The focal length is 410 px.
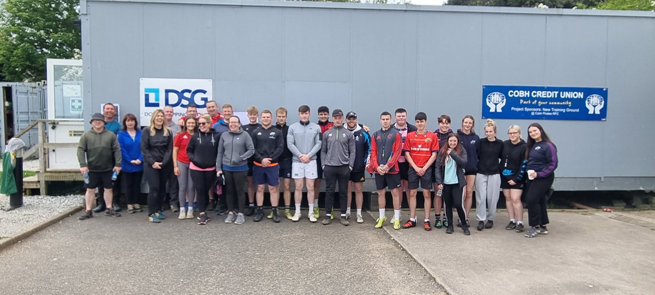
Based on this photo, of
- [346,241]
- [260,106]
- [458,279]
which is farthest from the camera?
[260,106]

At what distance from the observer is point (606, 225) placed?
6.80 metres

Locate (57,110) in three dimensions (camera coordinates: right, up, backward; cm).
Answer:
(-616, 84, -938)

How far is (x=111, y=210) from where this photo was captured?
21.9ft

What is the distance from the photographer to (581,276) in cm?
441

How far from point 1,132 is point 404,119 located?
48.9 feet

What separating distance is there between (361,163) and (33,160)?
38.6ft

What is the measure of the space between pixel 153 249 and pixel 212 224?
1249 mm

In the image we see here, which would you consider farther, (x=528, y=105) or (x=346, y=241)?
(x=528, y=105)

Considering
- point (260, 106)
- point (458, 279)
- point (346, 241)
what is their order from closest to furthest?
point (458, 279), point (346, 241), point (260, 106)

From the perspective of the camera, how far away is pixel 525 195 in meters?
6.07

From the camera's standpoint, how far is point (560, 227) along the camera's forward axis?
21.6 feet

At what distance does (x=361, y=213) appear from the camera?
23.3 ft

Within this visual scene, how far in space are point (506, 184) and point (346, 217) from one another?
252cm

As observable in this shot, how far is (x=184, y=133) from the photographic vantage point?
21.6 ft

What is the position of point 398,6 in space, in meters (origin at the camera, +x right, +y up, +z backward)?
(1.26, 2.48, -7.23)

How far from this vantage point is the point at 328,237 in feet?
18.9

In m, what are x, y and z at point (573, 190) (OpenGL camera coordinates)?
(4.85, -0.86, -8.09)

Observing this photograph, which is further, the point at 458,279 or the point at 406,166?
the point at 406,166

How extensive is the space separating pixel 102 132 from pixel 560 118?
790cm

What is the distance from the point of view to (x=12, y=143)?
688 cm

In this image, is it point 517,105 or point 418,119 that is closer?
point 418,119

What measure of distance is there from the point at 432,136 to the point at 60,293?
4878 mm
